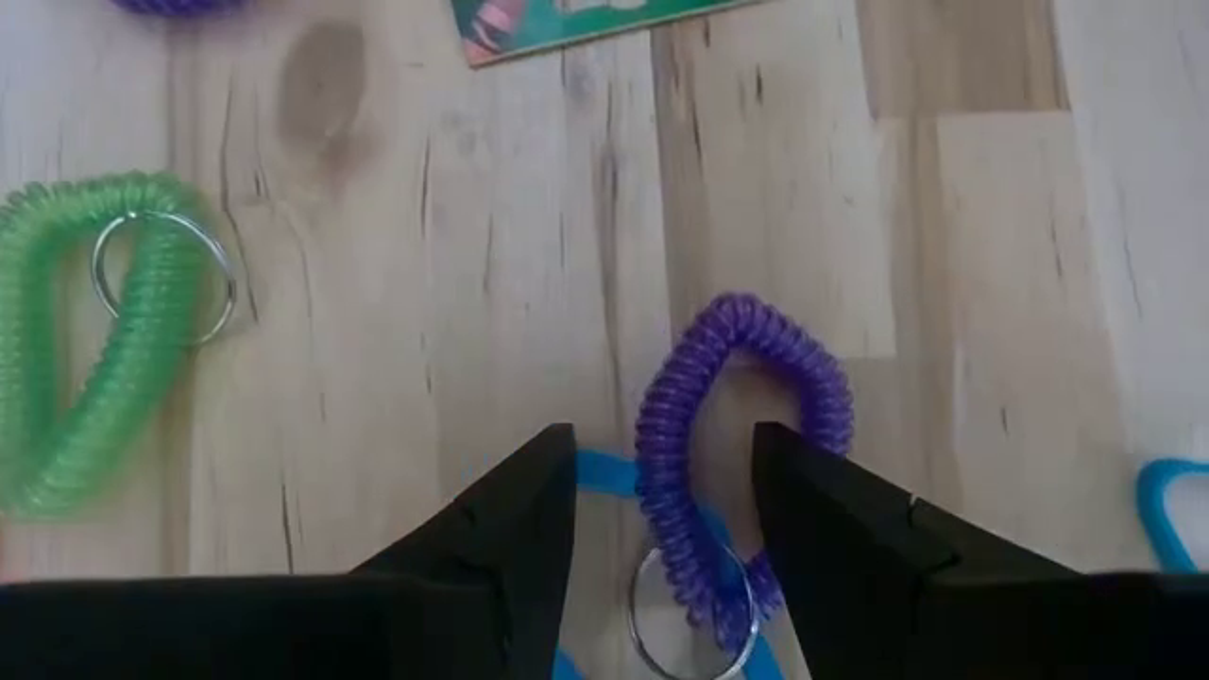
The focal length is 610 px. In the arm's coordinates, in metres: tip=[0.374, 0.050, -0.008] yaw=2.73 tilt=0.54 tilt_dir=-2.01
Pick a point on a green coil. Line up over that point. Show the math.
Green coil: pixel (55, 378)
Where the gripper would land: (674, 440)
Offset right in the picture ~ -0.113 m
Offset up in the picture ~ 0.011 m
Picture right, in the arm's axes = (cos(yaw), sin(yaw)) = (cos(2.73), sin(2.73)) = (-0.916, 0.400)
Picture up, in the arm's axes = (-sin(yaw), cos(yaw)) = (-0.400, -0.916)
Move = offset right * picture right + offset up * picture up = -0.113 * (-0.916, 0.400) + 0.011 * (-0.400, -0.916) = (0.099, -0.055) m
Target = tip + move = (0.374, 0.050) + (0.099, -0.055) = (0.473, -0.005) m
Length of the move = sqrt(0.099**2 + (-0.055)**2) = 0.113 m
Lined up already (within 0.02 m)? 0.113 >= 0.02, so no
